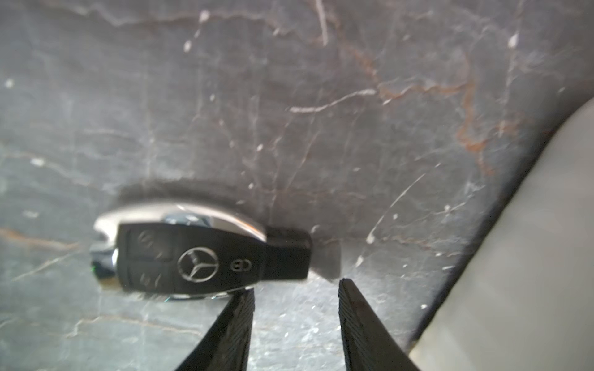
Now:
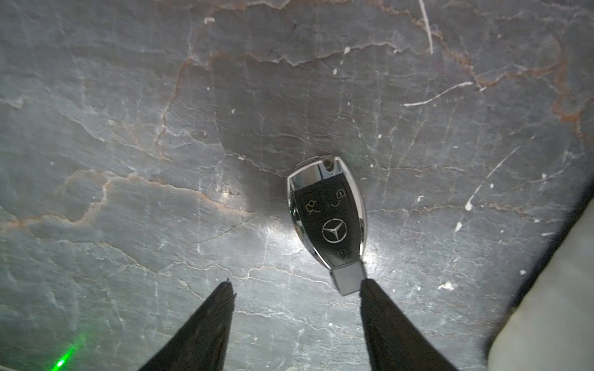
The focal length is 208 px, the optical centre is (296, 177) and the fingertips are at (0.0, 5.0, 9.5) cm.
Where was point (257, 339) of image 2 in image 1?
out of view
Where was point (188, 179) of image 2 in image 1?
out of view
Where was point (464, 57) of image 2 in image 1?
[365, 57]
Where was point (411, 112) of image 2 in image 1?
[301, 120]
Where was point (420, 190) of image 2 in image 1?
[314, 219]
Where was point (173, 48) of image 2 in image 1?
out of view
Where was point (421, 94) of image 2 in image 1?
[313, 97]
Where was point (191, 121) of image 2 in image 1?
out of view
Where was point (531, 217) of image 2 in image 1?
[434, 250]
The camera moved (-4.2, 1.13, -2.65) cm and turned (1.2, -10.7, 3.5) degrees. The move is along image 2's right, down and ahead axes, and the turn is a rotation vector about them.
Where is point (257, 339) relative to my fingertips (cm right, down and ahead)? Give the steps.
Same point in image 1: out of view, so can't triangulate
Depth by eye ≈ 14.2 cm
Right of the camera ≈ -2.6 cm
Down from the camera ≈ 10.4 cm
From the fingertips = (right, down, depth) - fingertips = (-2.6, 10.4, 14.2) - (0.0, 5.0, 9.5) = (-2.6, 5.4, 4.7) cm
Is that point where the fingertips would close? no
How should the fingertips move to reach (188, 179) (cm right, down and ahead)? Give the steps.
Same point in image 1: out of view, so can't triangulate
Depth by eye ≈ 11.2 cm
Right of the camera = (x - centre x) · depth / focal length = (188 - 296) · 11.2 / 208 = -5.8 cm
Down from the camera = (y - centre y) · depth / focal length = (179 - 177) · 11.2 / 208 = 0.1 cm
From the fingertips = (right, down, depth) - fingertips = (-5.8, 0.1, 11.2) - (0.0, 5.0, 9.5) = (-5.8, -4.9, 1.7) cm
Is that point where the fingertips would close? no
